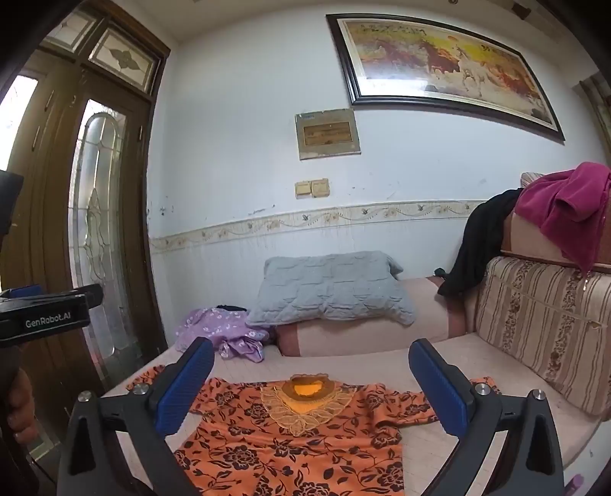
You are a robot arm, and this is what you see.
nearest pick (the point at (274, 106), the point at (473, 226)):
The point at (473, 226).
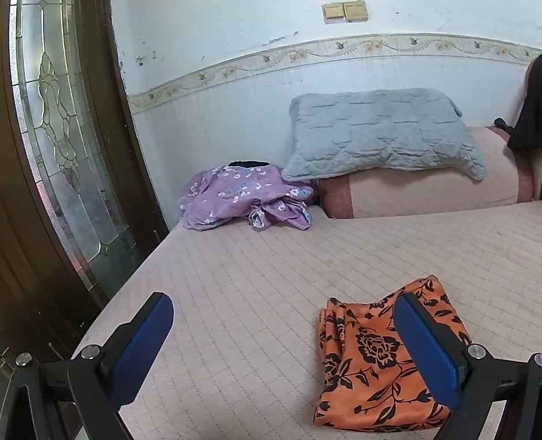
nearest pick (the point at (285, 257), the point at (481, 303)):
The point at (481, 303).
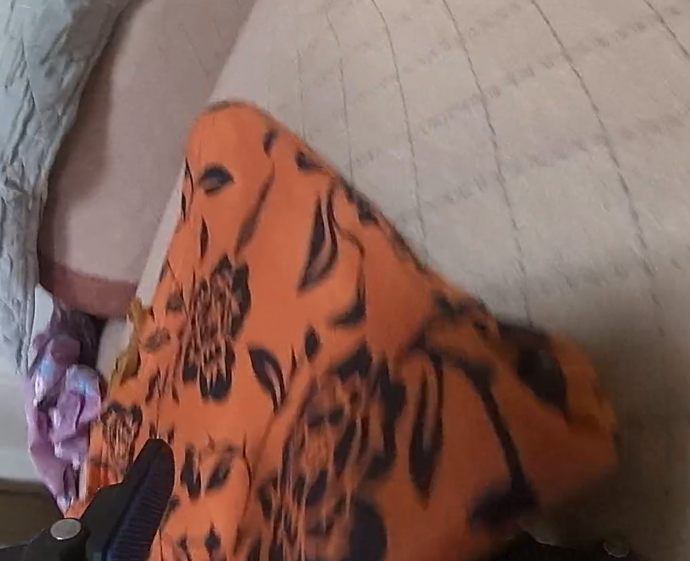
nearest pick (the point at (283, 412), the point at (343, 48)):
The point at (283, 412).
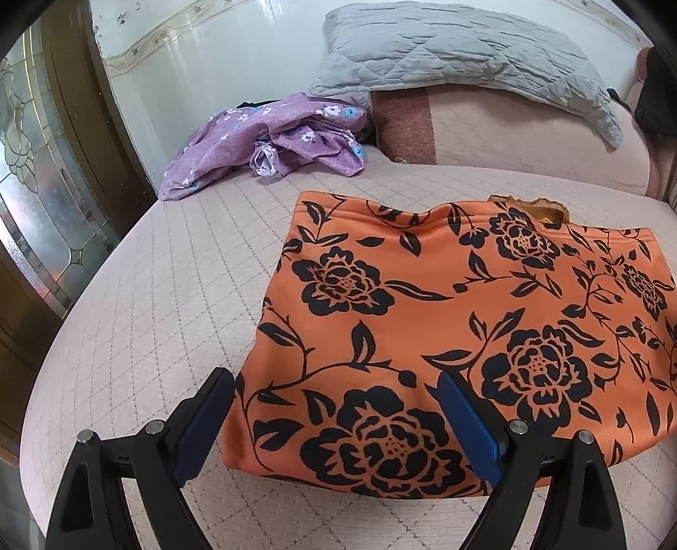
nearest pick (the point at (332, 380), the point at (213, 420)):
The point at (213, 420).
